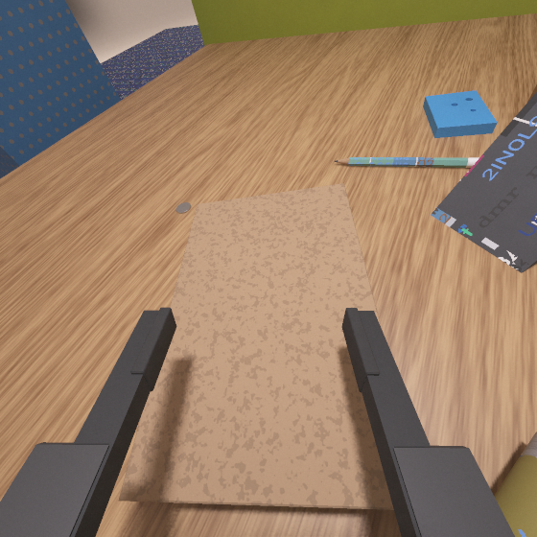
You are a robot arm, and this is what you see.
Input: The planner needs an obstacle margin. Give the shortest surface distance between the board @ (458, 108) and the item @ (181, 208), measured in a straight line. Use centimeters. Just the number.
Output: 29.5
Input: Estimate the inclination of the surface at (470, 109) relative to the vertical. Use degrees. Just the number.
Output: 89
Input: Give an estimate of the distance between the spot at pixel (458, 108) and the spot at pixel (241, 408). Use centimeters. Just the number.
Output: 39.7
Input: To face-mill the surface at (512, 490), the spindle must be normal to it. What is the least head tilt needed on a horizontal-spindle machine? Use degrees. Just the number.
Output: 16
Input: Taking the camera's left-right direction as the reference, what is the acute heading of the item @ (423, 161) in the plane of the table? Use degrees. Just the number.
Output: 18
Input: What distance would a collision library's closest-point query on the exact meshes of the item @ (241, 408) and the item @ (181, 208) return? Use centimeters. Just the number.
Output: 3.9
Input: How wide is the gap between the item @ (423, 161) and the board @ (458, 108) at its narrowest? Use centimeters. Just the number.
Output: 5.1
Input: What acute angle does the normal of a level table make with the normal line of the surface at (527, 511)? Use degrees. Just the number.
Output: 51
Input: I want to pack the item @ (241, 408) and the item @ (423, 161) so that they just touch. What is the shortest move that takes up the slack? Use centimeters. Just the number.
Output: 6.8
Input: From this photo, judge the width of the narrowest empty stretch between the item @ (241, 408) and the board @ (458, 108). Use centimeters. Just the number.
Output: 15.4
